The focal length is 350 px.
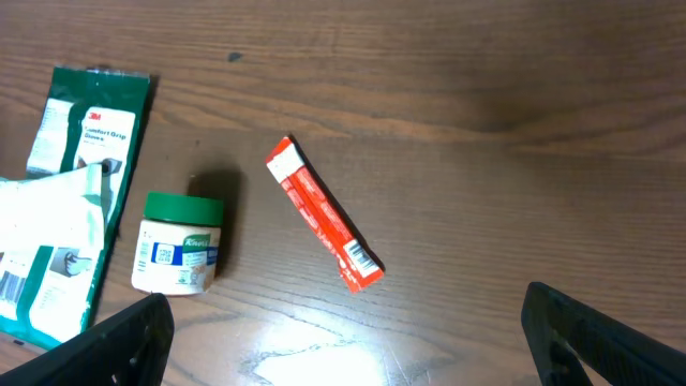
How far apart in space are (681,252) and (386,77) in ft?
0.89

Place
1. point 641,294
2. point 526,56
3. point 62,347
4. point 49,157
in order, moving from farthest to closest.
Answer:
point 49,157, point 526,56, point 641,294, point 62,347

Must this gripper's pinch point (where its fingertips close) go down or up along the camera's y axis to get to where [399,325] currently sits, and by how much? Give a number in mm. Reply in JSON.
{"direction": "down", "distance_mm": 80}

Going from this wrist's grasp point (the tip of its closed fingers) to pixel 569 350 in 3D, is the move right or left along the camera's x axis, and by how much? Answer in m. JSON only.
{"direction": "right", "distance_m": 0.049}

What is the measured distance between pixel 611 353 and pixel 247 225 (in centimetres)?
30.8

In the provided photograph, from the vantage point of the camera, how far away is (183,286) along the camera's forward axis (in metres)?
0.28

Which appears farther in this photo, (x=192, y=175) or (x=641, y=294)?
(x=192, y=175)

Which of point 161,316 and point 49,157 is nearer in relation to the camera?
point 161,316

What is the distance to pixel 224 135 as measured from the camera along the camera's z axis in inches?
13.89

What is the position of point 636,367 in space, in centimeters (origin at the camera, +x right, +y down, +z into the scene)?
(5.0, 2.9, 5.8)

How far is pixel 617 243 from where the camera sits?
10.68 inches

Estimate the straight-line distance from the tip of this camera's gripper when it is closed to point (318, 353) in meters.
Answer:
0.24

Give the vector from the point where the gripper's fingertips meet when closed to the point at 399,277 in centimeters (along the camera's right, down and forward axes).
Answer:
(5.2, 4.0, 20.8)

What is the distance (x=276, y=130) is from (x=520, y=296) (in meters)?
0.26

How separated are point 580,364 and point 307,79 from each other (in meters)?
0.32

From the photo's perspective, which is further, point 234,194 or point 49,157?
point 49,157

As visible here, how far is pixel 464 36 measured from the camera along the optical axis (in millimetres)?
314

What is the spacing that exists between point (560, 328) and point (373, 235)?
0.24 metres

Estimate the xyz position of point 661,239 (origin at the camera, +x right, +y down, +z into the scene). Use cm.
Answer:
(24.8, 3.7, 26.5)

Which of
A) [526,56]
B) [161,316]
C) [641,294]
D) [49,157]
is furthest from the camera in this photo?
[49,157]

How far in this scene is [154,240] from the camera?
280 millimetres

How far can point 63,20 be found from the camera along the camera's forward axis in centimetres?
41.4

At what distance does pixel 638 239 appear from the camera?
269mm

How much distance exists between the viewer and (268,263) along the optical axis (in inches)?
12.93

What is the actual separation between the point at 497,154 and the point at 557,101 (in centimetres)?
6.7

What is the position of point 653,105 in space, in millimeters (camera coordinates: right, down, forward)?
(252, -69, 276)

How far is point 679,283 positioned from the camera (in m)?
0.26
